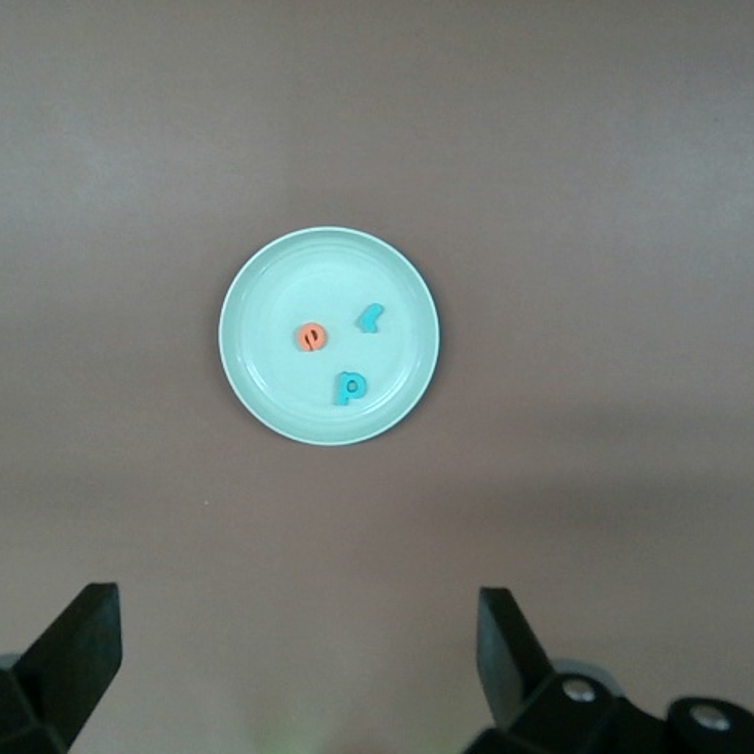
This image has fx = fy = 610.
1. I'm curious how wide the plate @ (329, 322) is. Report lengths in mm.
199 millimeters wide.
2. Report the depth value at the plate @ (329, 322). Report lengths in mm.
The depth is 566 millimeters.
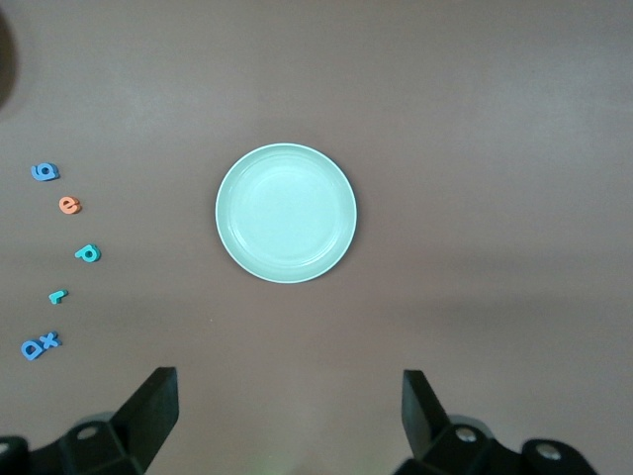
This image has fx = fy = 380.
3. I'm curious how wide the blue plate is. Report lengths in mm.
198 millimeters wide.
4. Report the depth value at the blue plate. Report lengths in mm.
The depth is 556 millimeters.
